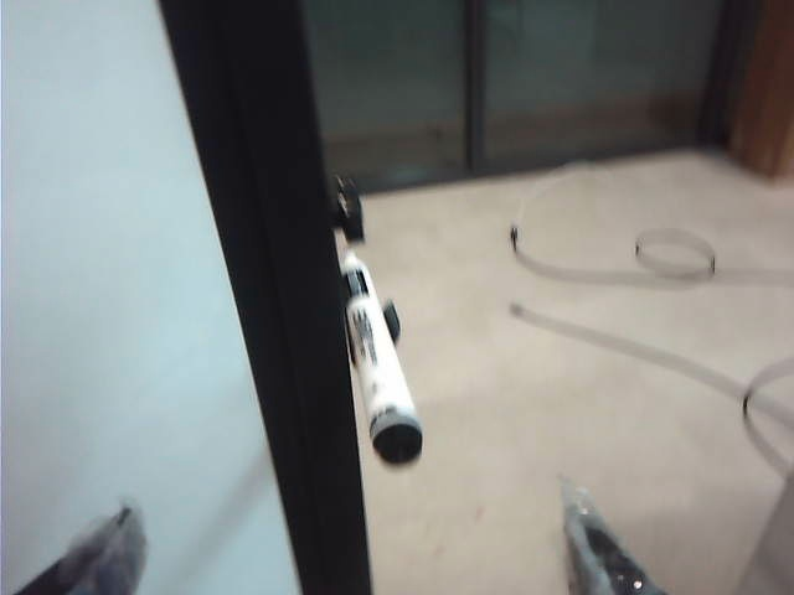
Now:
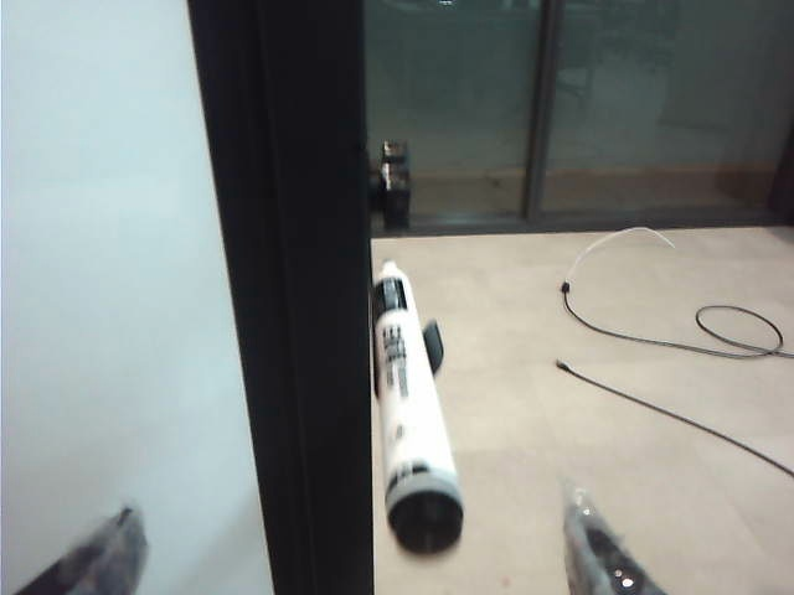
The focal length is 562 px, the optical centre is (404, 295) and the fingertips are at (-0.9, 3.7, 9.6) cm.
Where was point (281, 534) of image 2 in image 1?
[285, 475]
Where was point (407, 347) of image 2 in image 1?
[372, 326]
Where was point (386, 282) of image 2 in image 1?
[350, 274]
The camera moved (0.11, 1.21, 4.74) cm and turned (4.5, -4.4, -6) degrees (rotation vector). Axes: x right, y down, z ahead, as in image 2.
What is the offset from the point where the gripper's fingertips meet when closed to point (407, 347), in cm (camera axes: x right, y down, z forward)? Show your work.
Match in image 1: (372, 326)
Lens distortion: small
Corrected for the turn = (372, 326) rotated by (-4.5, 4.4, 6) degrees = (410, 369)
Disparity in y = 369 - 347 = 22 px
Pixels from centre = 369 - 295 = 74 px
Depth = (focal length * move down - pixels from centre * move ahead) / disparity = (562 * 1.21 - 74 * 4.74) / 22 = (680.02 - 350.76) / 22 = 329.26 / 22 = 15.0 cm
Right of the camera = (x - centre x) * depth / focal length = (407 - 404) * 15.0 / 562 = 0.1 cm
Down from the camera = (y - centre y) * depth / focal length = (347 - 295) * 15.0 / 562 = 1.4 cm
Offset = (right, down, depth) - fingertips = (0.1, 1.4, 15.0) - (-0.9, 3.7, 9.6) = (1.0, -2.3, 5.4) cm
Between the fingers? no
